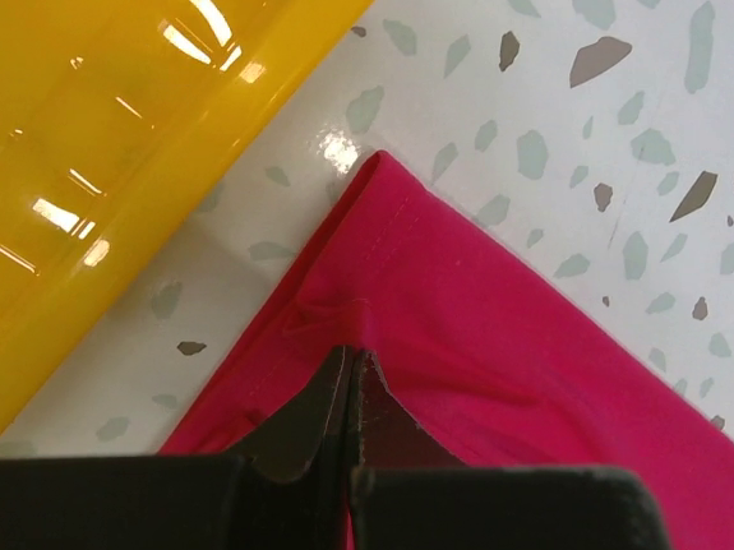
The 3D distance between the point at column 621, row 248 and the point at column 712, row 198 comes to 4.7 cm.
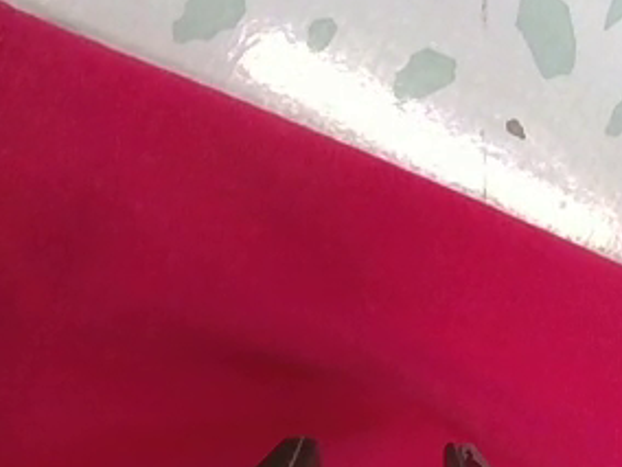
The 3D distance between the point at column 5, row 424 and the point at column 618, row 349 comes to 13.1 cm.
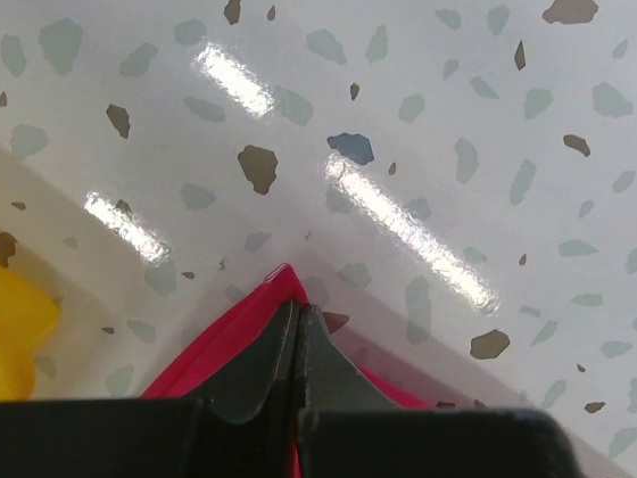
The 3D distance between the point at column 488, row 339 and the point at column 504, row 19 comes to 13.6 cm.
